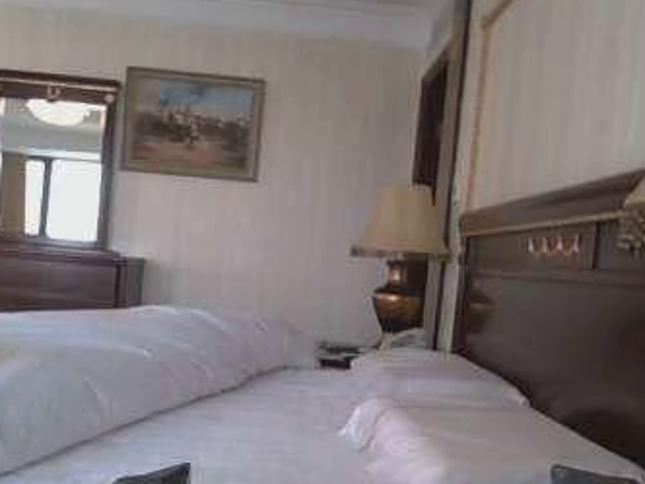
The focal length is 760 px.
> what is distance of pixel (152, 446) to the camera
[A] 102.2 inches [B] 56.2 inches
[B] 56.2 inches
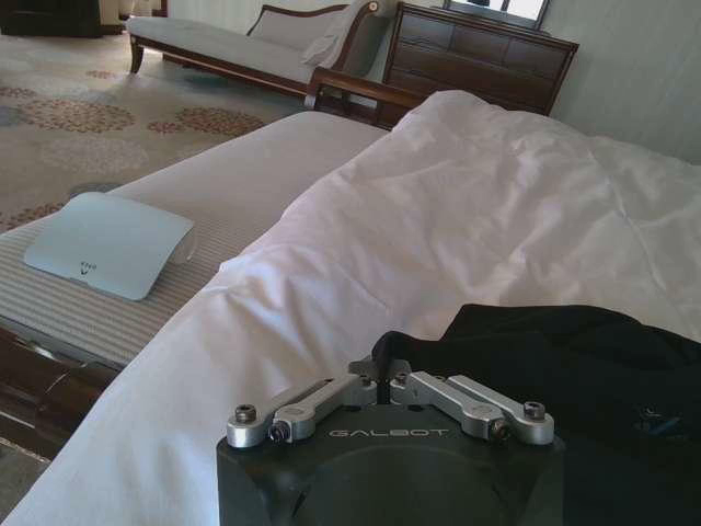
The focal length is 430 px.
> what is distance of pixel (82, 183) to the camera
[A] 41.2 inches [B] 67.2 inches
[B] 67.2 inches
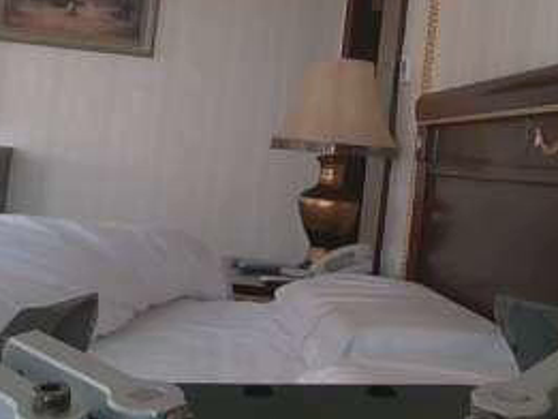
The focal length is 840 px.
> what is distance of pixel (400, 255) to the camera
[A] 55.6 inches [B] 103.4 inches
[B] 103.4 inches
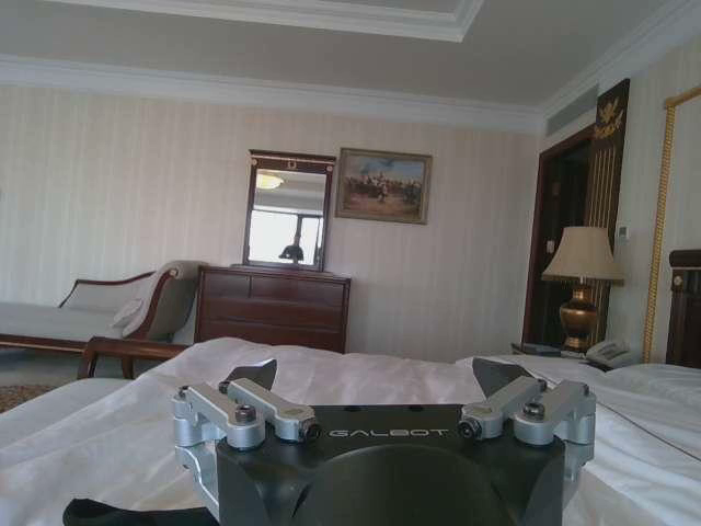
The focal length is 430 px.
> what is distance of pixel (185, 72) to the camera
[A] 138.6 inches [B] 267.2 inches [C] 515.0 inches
[A] 138.6 inches
